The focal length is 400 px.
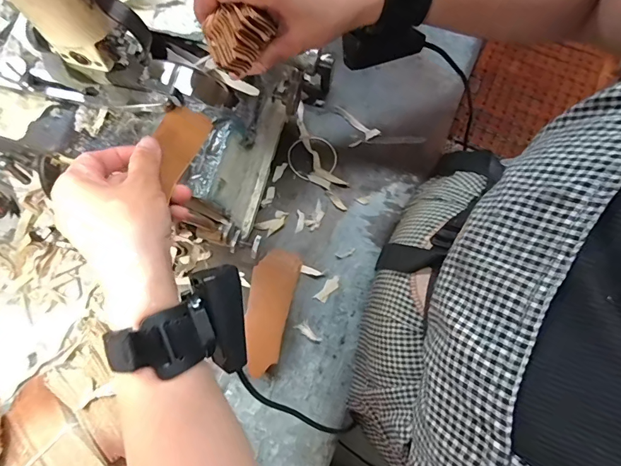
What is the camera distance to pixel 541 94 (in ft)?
2.22

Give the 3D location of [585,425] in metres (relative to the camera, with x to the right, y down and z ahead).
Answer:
(0.107, 0.075, 0.154)

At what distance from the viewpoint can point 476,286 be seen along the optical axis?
0.20m

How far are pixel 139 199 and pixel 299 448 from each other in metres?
0.29

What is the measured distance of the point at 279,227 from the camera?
447 millimetres

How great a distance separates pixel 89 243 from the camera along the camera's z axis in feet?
0.78

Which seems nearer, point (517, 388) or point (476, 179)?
point (517, 388)

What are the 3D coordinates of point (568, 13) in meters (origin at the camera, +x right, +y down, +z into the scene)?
(0.193, -0.164, 0.297)

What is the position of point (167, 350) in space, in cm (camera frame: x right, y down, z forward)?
(-7.9, 6.5, 22.0)

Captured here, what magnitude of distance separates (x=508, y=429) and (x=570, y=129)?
0.15 m

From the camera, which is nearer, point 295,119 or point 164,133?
point 164,133

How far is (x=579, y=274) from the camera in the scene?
0.573ft

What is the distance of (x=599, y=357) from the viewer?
16.1cm

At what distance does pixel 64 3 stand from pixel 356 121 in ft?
1.04

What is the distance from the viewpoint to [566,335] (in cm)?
16.9

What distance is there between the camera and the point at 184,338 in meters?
0.23

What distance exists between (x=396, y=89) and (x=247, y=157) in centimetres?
22.2

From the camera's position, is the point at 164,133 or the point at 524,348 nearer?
the point at 524,348

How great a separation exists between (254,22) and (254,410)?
1.147ft

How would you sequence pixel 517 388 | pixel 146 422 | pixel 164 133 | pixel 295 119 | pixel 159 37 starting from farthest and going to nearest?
pixel 295 119 > pixel 159 37 > pixel 164 133 > pixel 146 422 > pixel 517 388

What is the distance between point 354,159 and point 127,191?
0.28 meters

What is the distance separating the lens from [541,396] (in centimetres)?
16.5

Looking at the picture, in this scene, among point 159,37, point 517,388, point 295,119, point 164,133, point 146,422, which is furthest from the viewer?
point 295,119
